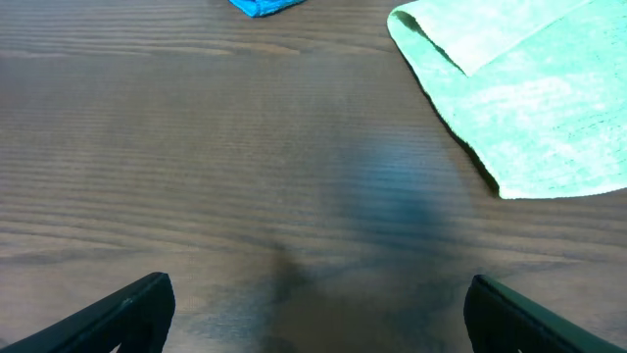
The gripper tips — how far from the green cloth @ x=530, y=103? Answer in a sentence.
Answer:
From the fingertips, the distance to the green cloth @ x=530, y=103 comes to 234 mm.
